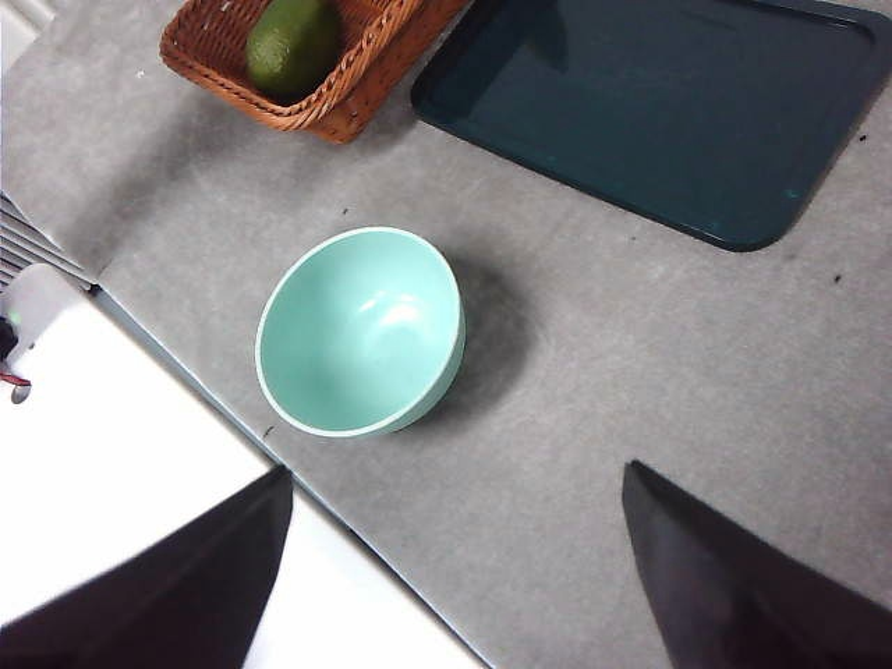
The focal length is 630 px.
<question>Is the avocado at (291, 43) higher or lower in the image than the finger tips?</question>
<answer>higher</answer>
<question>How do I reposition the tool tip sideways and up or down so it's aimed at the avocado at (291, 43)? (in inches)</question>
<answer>left 4.5 / up 4.0</answer>
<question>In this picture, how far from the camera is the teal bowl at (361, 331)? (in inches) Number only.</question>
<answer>15.3</answer>
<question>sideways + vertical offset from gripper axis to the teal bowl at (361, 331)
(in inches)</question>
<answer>left 2.3 / down 2.7</answer>
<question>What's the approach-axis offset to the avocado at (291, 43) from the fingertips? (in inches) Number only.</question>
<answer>14.8</answer>
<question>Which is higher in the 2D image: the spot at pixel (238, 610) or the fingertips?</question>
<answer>the fingertips</answer>
